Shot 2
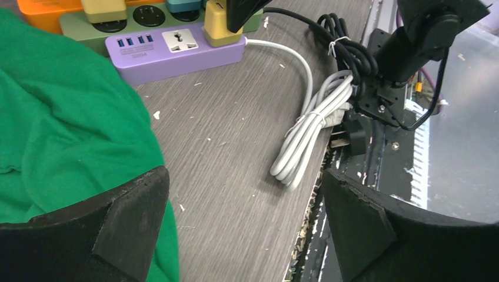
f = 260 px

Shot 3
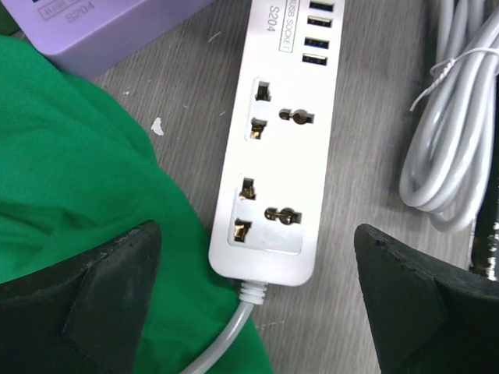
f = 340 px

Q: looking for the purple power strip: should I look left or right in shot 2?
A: left
